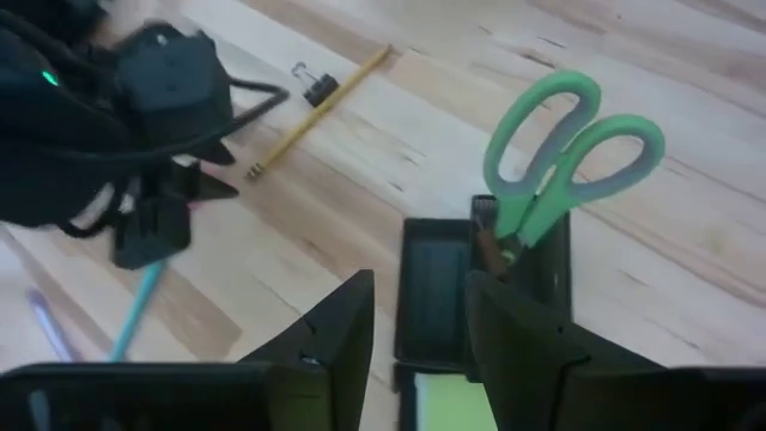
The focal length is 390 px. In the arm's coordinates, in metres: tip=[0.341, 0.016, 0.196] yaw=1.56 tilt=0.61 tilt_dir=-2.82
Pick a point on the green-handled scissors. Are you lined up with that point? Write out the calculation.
Green-handled scissors: pixel (559, 193)
Where the gripper would land if it went straight down: (456, 295)
Gap right in the image: about 0.057 m
Gap up in the image: about 0.049 m
Image right, in the arm's axes = (cos(yaw), sin(yaw)) = (cos(1.56), sin(1.56)) = (0.011, 1.000)
Image up, in the arm's axes = (-sin(yaw), cos(yaw)) = (-1.000, 0.011)
Move = gap right * image right + gap up * image up = 0.057 * (0.011, 1.000) + 0.049 * (-1.000, 0.011) = (-0.048, 0.058) m
Goal = tip + move = (0.341, 0.016) + (-0.048, 0.058) = (0.293, 0.074) m
Length of the move = sqrt((-0.048)^2 + 0.058^2) = 0.075 m
Lined up (within 0.02 m)? 0.075 >= 0.02, so no
